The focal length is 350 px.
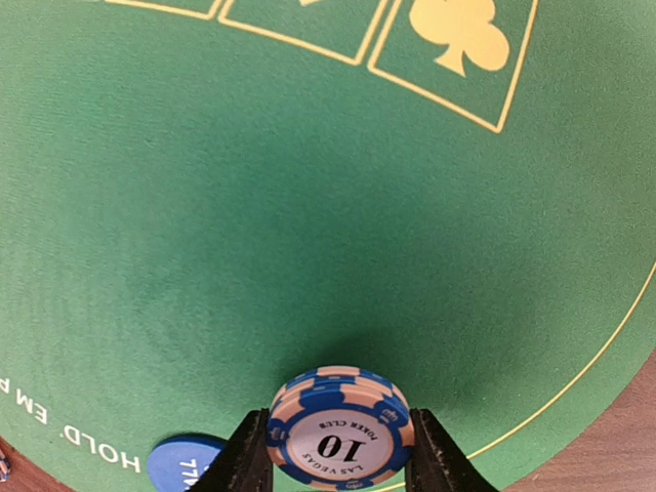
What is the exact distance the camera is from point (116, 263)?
3.66 inches

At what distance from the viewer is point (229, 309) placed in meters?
0.097

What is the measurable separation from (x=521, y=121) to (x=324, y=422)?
102 mm

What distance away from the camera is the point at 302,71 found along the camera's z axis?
3.40 inches

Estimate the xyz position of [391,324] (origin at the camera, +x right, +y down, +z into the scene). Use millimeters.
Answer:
(17, 24, 100)

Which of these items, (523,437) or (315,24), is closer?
(315,24)

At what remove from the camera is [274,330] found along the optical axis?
0.099 meters

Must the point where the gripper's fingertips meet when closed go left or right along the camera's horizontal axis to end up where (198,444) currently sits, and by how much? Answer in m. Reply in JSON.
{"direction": "left", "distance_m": 0.049}

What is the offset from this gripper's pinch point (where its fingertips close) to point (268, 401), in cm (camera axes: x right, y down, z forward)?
(-2.3, -0.4, 1.1)

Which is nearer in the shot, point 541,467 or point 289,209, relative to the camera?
point 289,209

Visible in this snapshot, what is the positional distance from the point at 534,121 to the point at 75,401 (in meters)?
0.193

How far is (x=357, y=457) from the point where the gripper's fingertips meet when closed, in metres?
0.012

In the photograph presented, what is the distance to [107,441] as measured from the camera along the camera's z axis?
105 mm

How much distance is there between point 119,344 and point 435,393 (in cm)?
10.7

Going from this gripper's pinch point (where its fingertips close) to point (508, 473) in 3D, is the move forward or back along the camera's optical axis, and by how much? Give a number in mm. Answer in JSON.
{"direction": "forward", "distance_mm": 23}

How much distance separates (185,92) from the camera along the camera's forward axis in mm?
86

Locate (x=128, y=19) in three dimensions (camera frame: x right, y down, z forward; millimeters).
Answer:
(-64, -70, 80)

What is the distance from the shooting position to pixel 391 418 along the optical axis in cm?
7.9

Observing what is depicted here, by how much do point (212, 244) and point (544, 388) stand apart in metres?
0.128

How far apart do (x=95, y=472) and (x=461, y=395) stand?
0.526 feet

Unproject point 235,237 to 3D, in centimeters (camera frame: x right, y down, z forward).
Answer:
(-2.7, -0.2, 9.3)

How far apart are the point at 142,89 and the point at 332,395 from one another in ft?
0.324

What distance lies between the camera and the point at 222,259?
94 millimetres

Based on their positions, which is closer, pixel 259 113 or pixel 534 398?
pixel 259 113

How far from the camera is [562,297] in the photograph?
102mm
